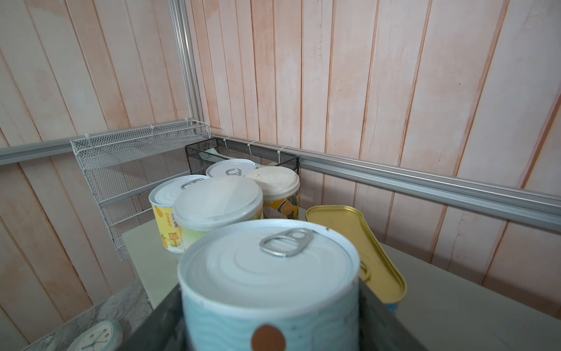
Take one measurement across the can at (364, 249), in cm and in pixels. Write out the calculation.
Real size ≈ 9.6 cm
Endpoints: (324, 205), (405, 294)
Size in the image = √((405 - 324)² + (294 - 205)²) = 120 px
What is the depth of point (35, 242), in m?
0.504
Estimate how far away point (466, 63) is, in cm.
26.3
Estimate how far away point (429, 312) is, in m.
0.155
